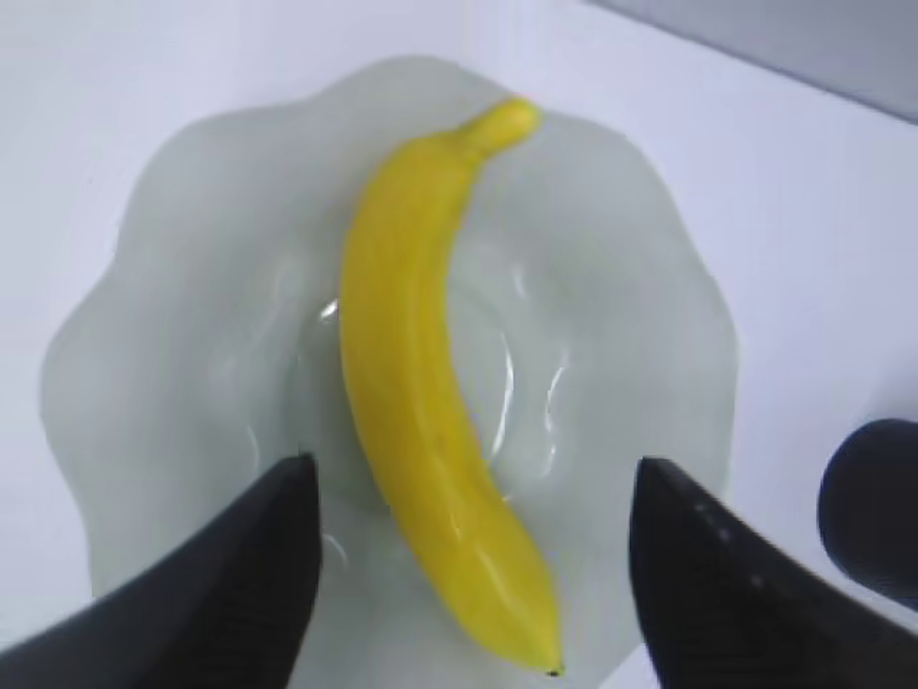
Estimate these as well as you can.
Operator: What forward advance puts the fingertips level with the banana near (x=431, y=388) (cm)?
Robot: 11.7cm more.
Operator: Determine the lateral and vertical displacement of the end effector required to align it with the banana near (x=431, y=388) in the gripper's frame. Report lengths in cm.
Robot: Shift 1.3cm left and 3.3cm down.
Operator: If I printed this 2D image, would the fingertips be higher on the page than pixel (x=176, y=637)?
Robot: Yes.
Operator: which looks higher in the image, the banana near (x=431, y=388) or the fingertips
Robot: In the image, the banana near (x=431, y=388) appears higher than the fingertips.
